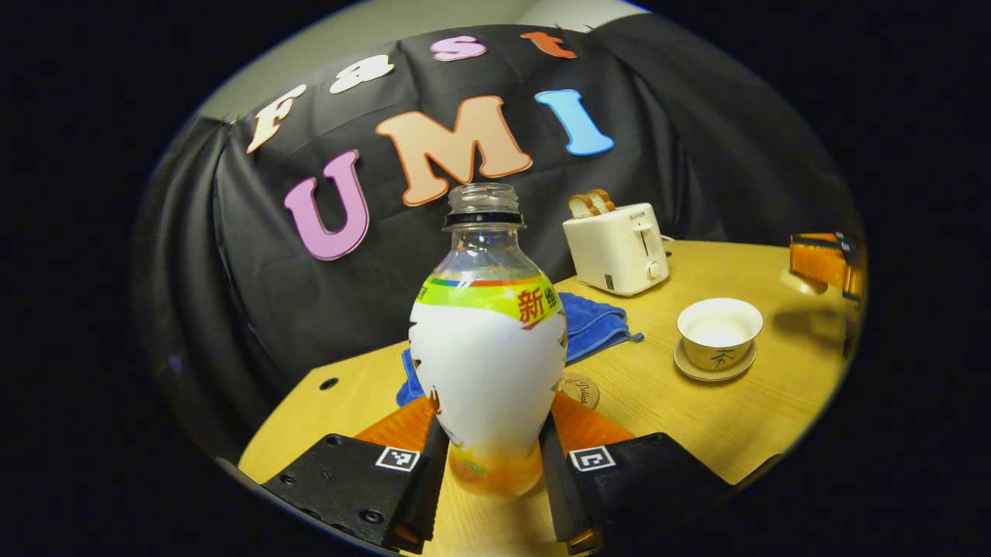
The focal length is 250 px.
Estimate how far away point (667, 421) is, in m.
0.137
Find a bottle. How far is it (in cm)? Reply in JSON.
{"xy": [486, 318], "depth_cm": 7.6}
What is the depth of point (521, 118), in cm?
63.4
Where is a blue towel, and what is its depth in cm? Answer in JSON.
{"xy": [597, 319], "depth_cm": 33.1}
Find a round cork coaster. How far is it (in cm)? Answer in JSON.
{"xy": [576, 385], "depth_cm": 23.1}
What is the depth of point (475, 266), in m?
0.087
